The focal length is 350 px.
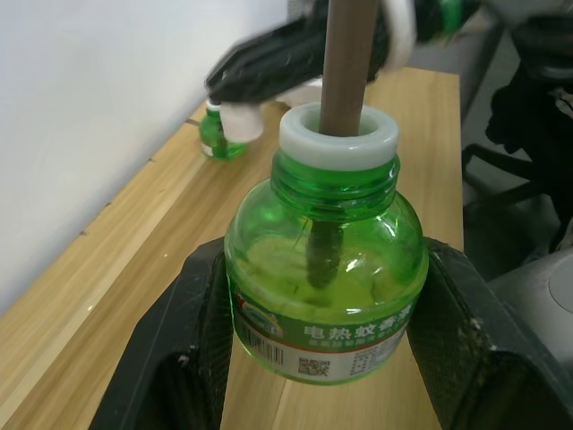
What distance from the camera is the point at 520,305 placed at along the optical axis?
0.278 metres

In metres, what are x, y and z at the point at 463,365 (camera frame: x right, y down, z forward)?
(0.032, 0.027, 0.062)

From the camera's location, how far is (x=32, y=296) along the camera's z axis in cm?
25.2

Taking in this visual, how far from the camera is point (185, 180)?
13.46 inches

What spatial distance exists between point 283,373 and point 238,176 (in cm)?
27.8

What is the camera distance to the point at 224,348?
0.074 meters

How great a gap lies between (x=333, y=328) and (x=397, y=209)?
0.087 feet

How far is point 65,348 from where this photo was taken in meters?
0.223

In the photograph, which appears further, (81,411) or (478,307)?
(81,411)

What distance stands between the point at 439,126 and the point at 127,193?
0.335m

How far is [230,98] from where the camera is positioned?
185 mm

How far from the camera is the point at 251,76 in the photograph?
17.6 centimetres

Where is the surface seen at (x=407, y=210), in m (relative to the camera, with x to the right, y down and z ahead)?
(0.026, -0.001, 0.074)

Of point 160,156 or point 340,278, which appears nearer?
point 340,278

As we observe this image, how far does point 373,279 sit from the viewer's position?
6.6cm

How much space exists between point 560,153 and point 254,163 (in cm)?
77.2

